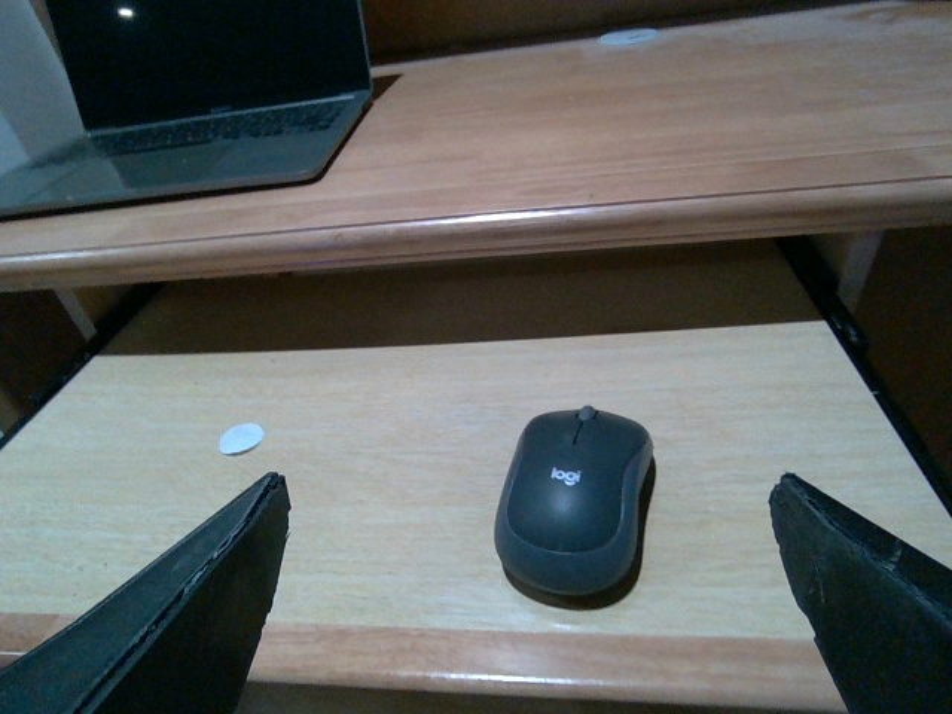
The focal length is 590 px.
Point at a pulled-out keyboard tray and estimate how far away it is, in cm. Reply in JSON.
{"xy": [372, 417], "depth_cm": 32.8}
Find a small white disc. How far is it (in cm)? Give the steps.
Pixel: (240, 438)
Edge pixels: (219, 443), (264, 434)
Size in the image = sqrt((264 - 219)^2 + (443 - 434)^2) = 46 px
True size ≈ 2.6 cm
Distance from the camera = focal length * true size / size in the image = 590 * 2.6 / 46 = 33.3 cm
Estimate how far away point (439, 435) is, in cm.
30.8
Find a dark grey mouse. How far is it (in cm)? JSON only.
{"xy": [574, 496], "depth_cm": 22.3}
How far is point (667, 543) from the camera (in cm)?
24.1
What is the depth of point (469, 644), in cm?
20.6
